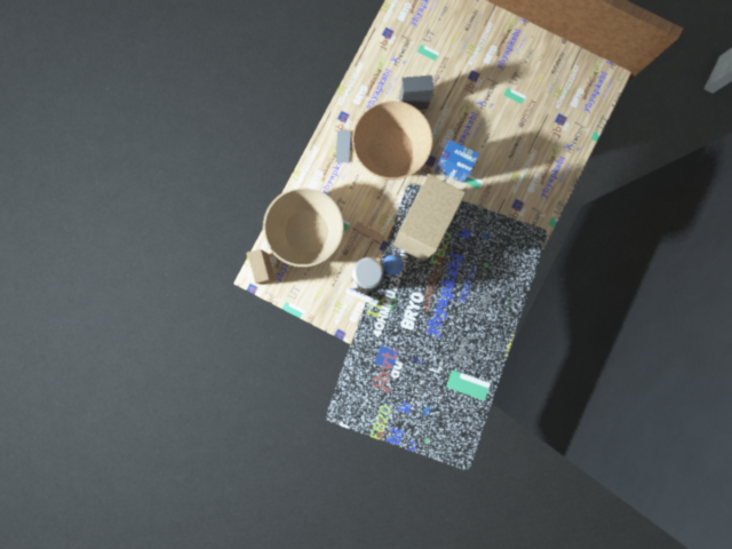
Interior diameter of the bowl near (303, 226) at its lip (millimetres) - 142 millimetres
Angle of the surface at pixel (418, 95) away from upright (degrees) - 2 deg
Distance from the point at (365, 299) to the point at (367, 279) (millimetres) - 115 millimetres
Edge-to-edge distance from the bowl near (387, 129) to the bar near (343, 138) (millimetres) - 27 millimetres
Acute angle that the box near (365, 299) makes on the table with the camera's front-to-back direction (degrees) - 64 deg
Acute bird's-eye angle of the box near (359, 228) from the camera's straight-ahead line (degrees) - 60 deg
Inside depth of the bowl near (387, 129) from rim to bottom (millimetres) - 60 millimetres
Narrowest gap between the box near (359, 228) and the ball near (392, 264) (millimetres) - 30 millimetres
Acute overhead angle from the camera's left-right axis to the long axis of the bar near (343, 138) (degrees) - 87 deg
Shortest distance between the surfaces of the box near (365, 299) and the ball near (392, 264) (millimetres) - 56 millimetres
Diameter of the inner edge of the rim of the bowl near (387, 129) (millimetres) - 146 millimetres
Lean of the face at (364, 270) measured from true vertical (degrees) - 90 deg
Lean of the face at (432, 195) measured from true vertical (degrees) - 90 deg
